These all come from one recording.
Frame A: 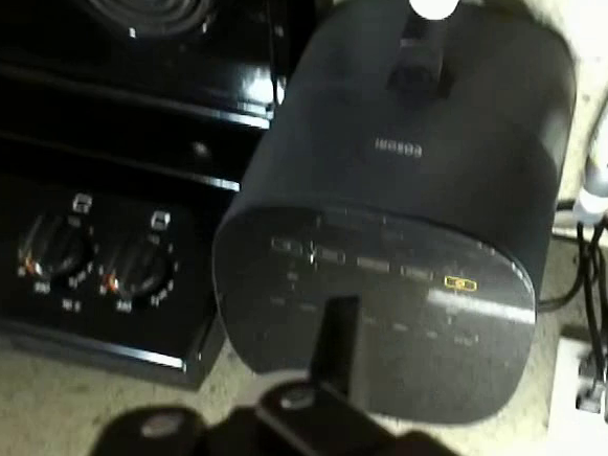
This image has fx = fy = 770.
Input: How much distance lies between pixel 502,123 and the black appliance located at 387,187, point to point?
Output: Close to 12.1cm.
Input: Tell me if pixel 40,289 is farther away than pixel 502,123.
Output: Yes
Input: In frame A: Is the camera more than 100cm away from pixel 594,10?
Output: No
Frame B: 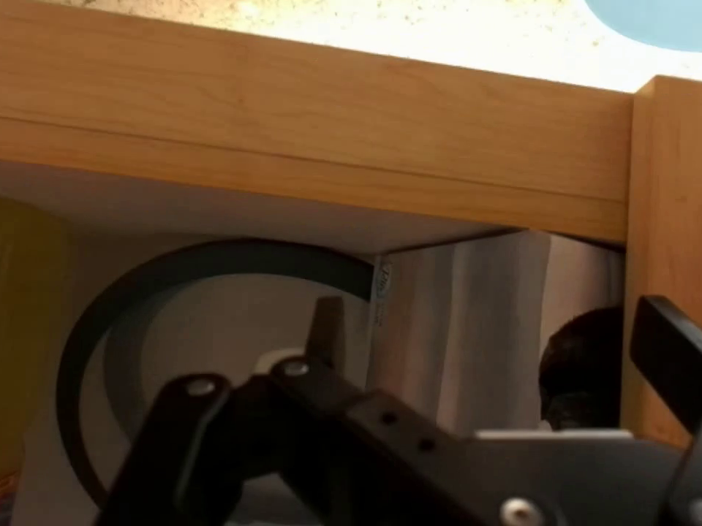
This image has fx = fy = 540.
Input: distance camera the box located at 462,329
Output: Close to 23.7cm.
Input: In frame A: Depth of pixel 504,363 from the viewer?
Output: Approximately 60.5cm.
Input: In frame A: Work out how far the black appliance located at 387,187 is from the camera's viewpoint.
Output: Looks like 54.8cm.
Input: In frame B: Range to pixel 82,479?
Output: I'd say 38.7cm.
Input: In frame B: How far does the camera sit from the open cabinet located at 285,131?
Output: About 21.4cm from the camera.
